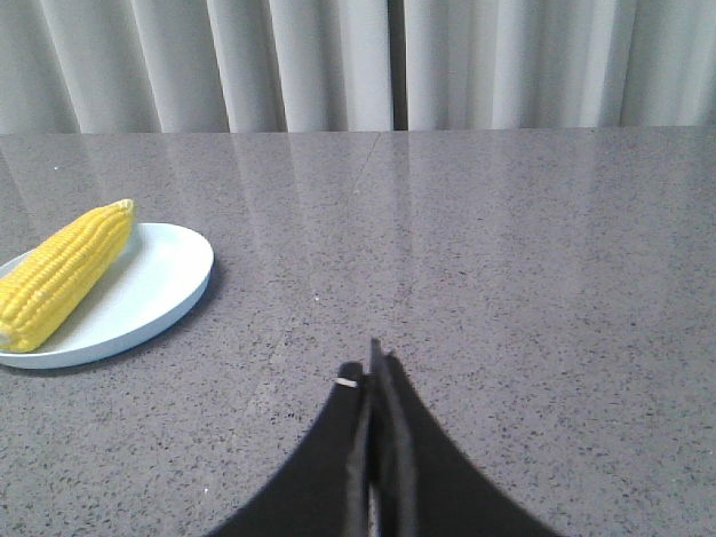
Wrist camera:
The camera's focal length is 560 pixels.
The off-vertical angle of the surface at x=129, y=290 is 88°.
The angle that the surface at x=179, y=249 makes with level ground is 33°.
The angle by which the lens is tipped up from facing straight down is 59°.
